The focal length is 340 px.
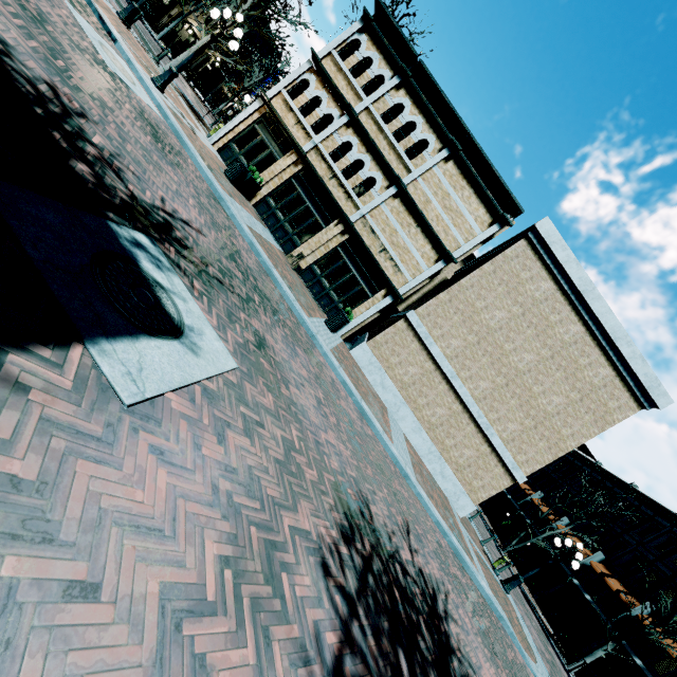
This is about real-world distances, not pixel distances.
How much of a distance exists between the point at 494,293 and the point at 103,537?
16146 millimetres

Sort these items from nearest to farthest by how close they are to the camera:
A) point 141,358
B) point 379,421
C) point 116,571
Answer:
1. point 116,571
2. point 141,358
3. point 379,421

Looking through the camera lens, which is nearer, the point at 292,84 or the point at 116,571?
the point at 116,571

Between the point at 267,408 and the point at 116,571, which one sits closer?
the point at 116,571

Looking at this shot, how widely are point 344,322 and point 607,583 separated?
98.9 ft

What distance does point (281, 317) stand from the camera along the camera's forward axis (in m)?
8.36

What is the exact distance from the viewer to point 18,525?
150 centimetres

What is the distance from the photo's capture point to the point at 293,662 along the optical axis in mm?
2389

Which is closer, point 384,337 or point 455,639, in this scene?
point 455,639

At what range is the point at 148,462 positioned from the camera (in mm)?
2301

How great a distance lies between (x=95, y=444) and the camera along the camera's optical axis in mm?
2045

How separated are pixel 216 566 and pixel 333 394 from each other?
20.3ft

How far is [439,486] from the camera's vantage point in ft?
52.1

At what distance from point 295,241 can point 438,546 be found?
1325cm

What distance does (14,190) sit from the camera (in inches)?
106

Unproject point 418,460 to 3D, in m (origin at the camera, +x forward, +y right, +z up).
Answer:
(14.55, 3.43, -5.25)

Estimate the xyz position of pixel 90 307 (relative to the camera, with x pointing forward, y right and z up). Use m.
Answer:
(2.68, -1.97, 0.25)

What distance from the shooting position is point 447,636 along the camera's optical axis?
5430mm

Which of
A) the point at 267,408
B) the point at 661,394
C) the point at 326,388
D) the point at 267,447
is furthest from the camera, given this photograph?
the point at 661,394

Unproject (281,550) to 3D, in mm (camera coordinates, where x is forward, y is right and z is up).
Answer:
(3012, -504, -1887)

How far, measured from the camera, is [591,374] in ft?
49.4

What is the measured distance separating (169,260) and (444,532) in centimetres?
1029

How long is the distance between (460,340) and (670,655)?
23898 mm
